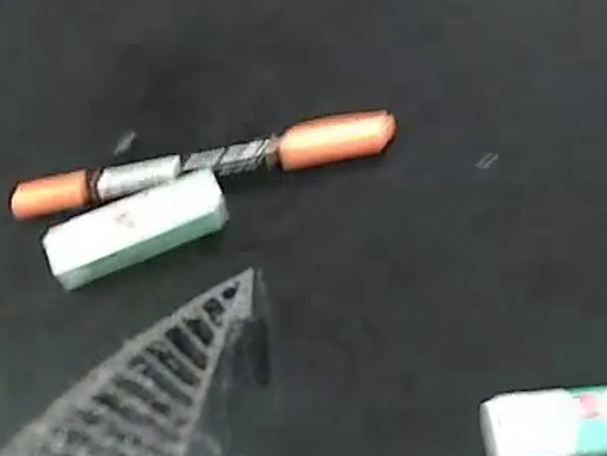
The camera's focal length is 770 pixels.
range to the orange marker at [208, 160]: 29.3 centimeters.
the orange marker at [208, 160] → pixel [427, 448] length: 12.9 centimeters.
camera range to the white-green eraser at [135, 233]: 27.2 centimeters.
